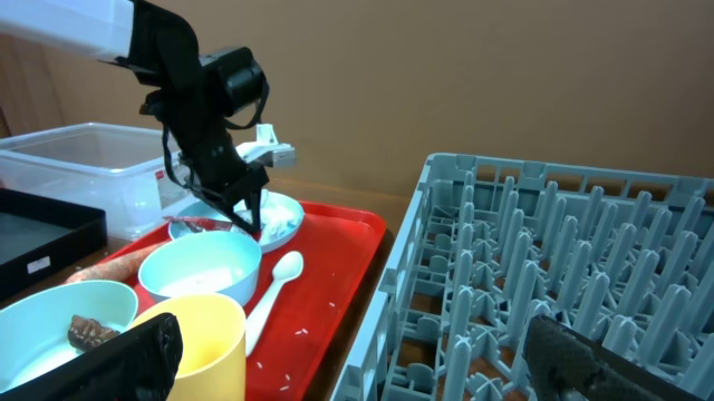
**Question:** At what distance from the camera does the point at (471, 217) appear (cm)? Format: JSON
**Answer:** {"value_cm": 46.6}

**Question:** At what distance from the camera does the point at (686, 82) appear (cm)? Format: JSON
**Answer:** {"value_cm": 46.4}

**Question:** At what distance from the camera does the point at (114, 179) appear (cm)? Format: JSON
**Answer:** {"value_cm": 45.6}

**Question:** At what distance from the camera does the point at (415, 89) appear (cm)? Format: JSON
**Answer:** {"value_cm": 57.8}

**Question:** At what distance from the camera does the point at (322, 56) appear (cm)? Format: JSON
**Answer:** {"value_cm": 60.7}

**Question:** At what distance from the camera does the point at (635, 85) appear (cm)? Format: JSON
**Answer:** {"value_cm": 48.2}

